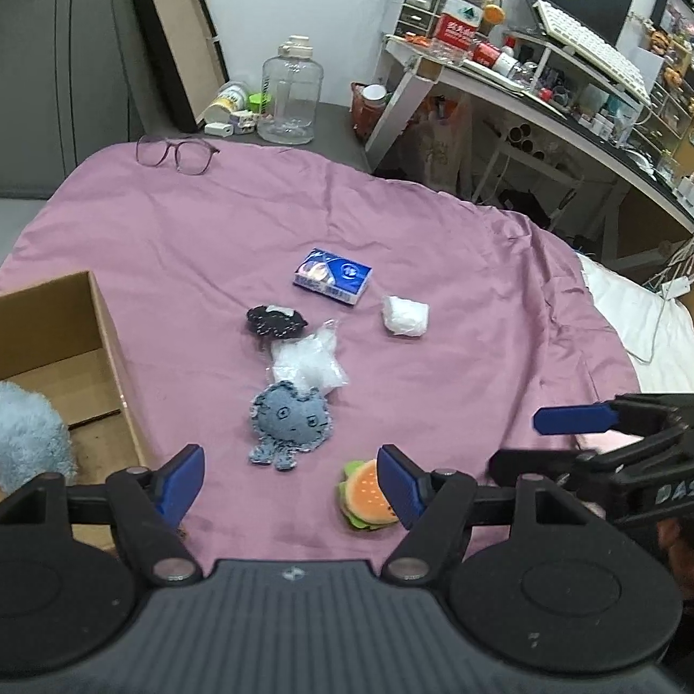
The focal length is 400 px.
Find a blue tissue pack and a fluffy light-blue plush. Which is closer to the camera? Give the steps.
Blue tissue pack: pixel (327, 273), depth ~ 41.8 cm
Fluffy light-blue plush: pixel (16, 435), depth ~ 20.6 cm
Comparison: 20.6 < 41.8
Answer: fluffy light-blue plush
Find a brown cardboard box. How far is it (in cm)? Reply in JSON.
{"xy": [49, 339], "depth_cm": 29.4}
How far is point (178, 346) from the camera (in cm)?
35.4
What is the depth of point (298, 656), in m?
0.04
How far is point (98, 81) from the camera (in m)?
0.89
